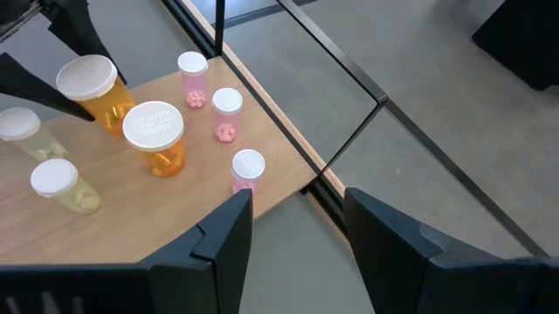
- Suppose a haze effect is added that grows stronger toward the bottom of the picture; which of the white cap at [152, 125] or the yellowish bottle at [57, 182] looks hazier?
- The yellowish bottle
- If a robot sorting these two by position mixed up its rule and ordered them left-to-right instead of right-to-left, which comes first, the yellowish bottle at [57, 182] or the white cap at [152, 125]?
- The yellowish bottle
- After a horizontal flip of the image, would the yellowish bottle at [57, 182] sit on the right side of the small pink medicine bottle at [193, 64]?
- Yes
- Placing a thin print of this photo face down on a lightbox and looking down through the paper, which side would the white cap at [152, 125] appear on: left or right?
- Right
